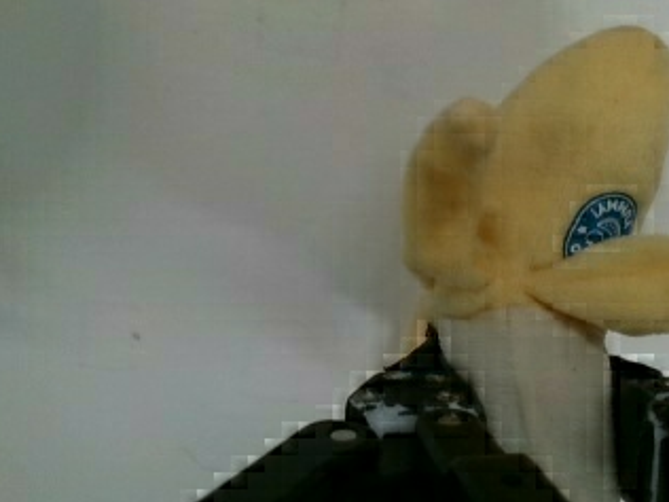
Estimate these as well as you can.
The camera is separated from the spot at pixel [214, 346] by 8 in.
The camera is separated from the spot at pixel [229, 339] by 8 in.
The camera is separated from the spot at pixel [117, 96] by 8 in.
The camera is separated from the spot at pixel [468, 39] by 8 in.
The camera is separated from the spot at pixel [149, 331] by 8 in.
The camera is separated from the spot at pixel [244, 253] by 8 in.
